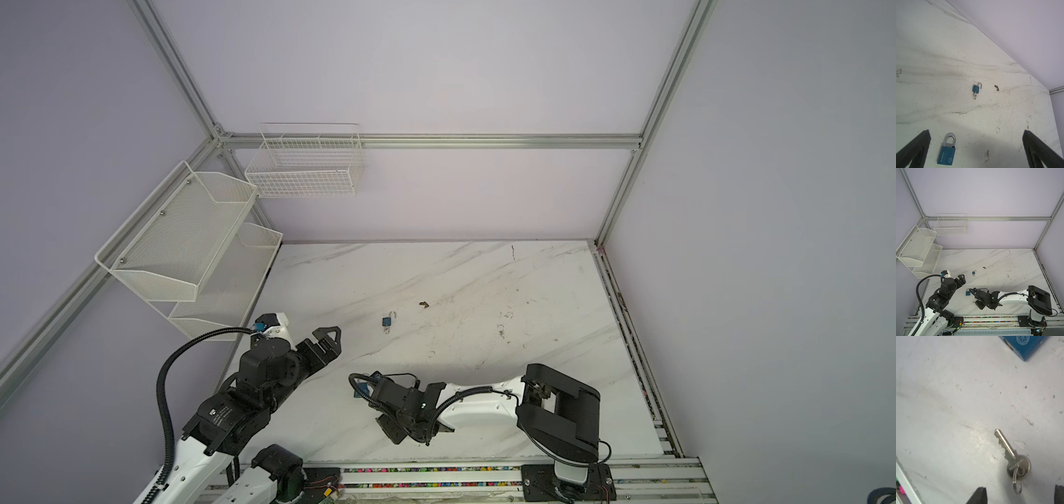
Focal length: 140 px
Find the distance between the silver key at pixel (1011, 455) and the point at (912, 491). Give it in centimeters. Roughly is fine.
Answer:
10 cm
Find the distance between the point at (960, 495) and the point at (1026, 428). Give it in centimeters. Roughly is fine.
Answer:
8 cm
Find the distance between the point at (1004, 402) and the point at (901, 490). Give it in centimeters. Roughly is fine.
Answer:
13 cm
Find the distance between the point at (1003, 359) and the point at (925, 384). Give it in centimeters. Roughly is fine.
Answer:
8 cm
How much larger is the depth of the point at (901, 490) than that of the silver key at pixel (1011, 455) (centimeters)? Roughly is fine.
Answer:
5 cm
